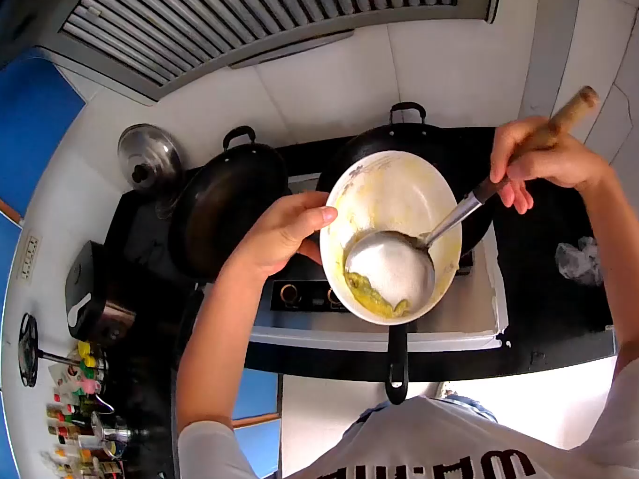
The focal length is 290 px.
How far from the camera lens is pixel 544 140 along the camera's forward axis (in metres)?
0.171

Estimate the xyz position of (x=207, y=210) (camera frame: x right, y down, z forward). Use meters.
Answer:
(-0.264, -0.068, 0.637)

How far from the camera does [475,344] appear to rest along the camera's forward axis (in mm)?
471

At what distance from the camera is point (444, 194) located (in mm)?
333

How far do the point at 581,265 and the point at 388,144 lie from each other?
49.5 cm

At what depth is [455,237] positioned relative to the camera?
0.351 m

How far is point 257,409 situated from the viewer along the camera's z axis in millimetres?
1209

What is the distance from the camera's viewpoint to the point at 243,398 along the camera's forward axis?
47.80 inches

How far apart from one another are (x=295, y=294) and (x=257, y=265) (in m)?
0.332

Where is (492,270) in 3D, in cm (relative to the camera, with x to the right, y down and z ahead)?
(34.5, 6.2, 50.2)

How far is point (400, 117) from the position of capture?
640 mm

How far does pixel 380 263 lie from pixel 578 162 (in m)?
0.238

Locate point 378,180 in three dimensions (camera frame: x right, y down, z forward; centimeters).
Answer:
(6.9, -7.1, 33.2)

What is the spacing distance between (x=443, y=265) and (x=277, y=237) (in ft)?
0.723

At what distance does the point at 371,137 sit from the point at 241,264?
0.413m

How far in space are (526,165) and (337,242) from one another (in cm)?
20.7

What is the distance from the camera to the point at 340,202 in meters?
0.310

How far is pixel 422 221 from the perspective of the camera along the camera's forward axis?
0.357m
